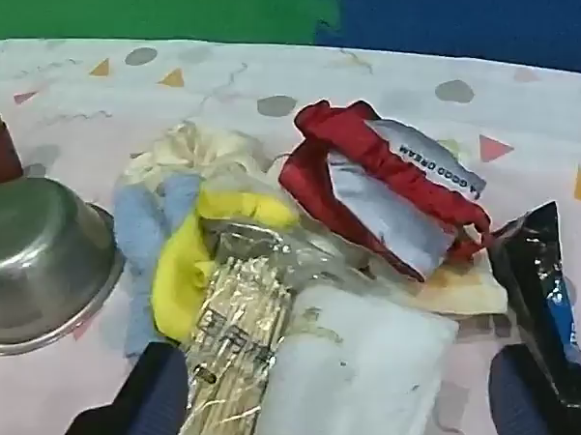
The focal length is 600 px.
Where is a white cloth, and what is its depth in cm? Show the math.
Pixel: (359, 363)
Edges: (271, 375), (426, 423)
Apparent size = sqrt((426 - 271)^2 + (423 - 375)^2) = 162 px
Real size: about 5.8 cm
Depth = focal length * real size / apparent size = 600 * 5.8 / 162 = 21.5 cm
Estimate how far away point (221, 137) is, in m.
0.377
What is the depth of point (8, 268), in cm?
27.8
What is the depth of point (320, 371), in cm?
20.8
